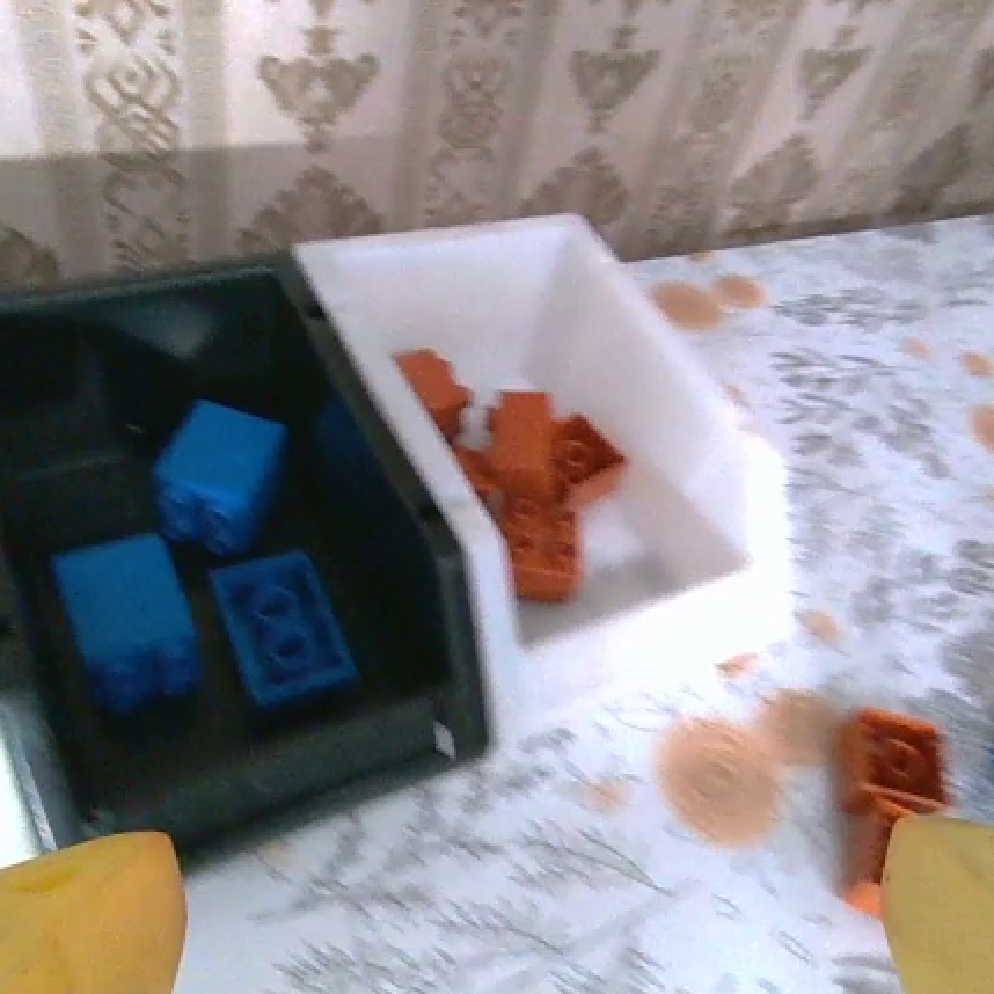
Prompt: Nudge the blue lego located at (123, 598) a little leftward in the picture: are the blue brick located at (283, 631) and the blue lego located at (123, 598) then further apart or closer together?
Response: Further apart

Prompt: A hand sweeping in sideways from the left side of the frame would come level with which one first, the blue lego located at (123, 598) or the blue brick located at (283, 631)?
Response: The blue lego

